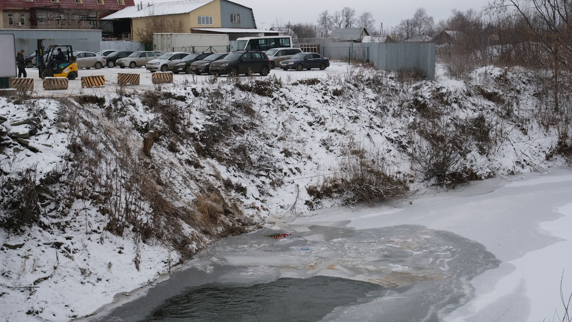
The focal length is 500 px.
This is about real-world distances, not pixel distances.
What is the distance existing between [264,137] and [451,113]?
31.0 feet

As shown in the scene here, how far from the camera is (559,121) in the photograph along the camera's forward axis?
22016mm

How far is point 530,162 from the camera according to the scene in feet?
65.5

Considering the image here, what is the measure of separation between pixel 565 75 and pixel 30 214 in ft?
71.7

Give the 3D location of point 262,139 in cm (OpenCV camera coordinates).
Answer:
(-76, -71, 1633)

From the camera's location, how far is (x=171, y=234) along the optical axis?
10.8 metres

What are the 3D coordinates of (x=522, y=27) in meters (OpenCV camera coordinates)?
(13.44, -7.60, 28.19)

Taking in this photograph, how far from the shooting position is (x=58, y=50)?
2189 cm

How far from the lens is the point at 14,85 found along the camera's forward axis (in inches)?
587

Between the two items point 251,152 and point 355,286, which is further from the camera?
point 251,152

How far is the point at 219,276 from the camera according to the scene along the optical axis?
9.95m

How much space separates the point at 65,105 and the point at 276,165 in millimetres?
6254

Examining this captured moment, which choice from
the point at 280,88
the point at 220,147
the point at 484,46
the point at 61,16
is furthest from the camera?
the point at 61,16

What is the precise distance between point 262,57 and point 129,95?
1032 centimetres

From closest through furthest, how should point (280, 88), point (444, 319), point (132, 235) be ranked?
point (444, 319) < point (132, 235) < point (280, 88)

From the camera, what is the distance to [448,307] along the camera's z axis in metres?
8.75

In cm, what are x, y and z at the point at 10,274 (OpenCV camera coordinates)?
(-458, 189, 824)

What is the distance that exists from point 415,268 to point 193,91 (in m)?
9.44

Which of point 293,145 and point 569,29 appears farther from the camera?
point 569,29

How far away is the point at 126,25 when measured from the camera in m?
56.4

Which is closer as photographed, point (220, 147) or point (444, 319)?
point (444, 319)

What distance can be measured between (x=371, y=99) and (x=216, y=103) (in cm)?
725

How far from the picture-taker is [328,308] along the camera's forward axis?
8758 millimetres
